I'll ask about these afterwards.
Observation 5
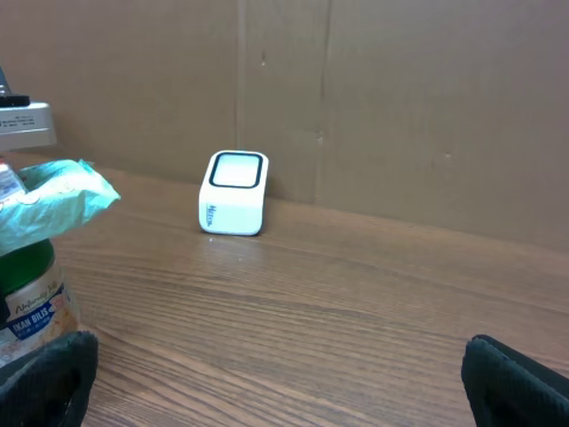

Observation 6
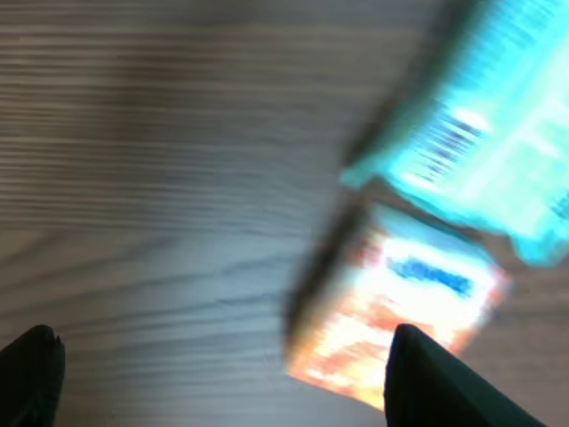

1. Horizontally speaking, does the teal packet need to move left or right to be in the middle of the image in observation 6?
Left
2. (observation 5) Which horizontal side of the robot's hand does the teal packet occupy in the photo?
Left
